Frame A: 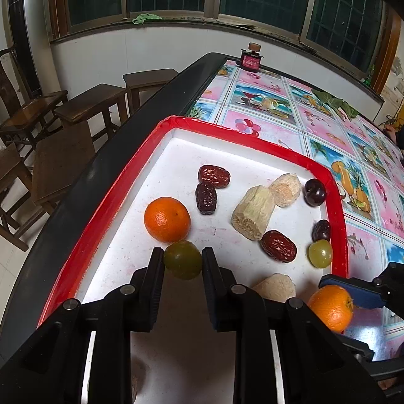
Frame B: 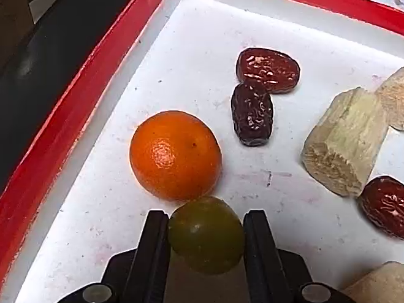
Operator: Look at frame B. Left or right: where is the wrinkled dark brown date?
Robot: right
